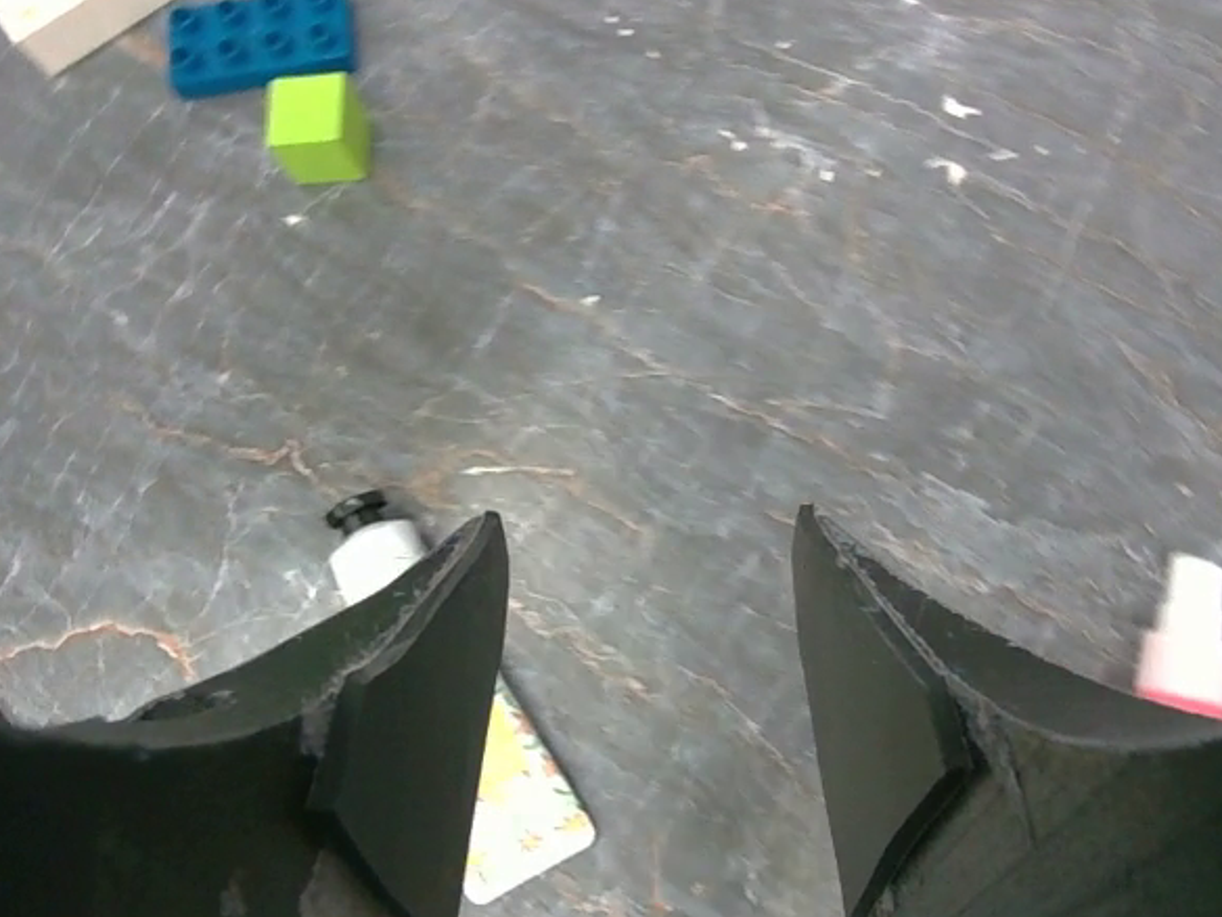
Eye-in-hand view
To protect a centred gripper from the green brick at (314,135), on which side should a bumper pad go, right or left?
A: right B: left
B
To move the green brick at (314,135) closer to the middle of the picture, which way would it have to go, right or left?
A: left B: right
B
